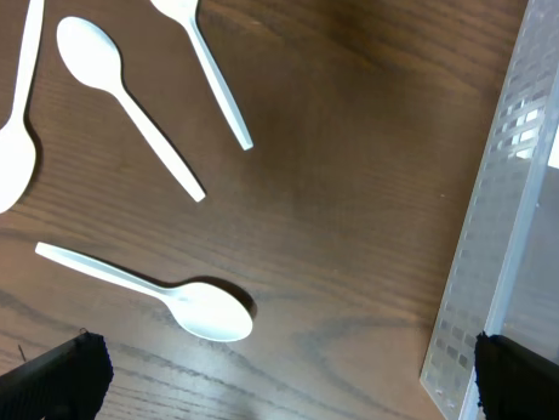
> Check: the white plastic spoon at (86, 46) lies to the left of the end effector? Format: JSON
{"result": true}
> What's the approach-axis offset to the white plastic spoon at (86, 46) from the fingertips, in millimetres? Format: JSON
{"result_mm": 242}
